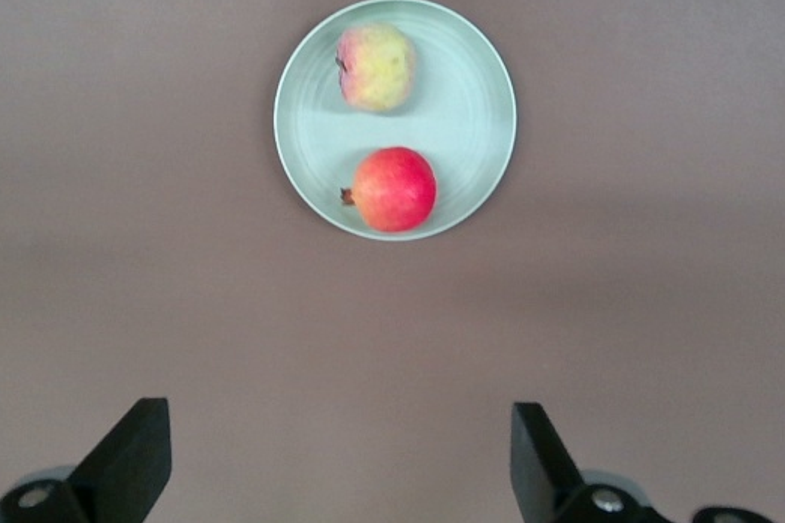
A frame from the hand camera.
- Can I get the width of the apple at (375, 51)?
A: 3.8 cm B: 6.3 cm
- B
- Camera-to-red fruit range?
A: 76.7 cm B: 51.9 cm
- B
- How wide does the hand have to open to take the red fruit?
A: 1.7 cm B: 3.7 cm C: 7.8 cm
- C
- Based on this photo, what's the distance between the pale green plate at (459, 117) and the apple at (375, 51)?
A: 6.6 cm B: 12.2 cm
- B
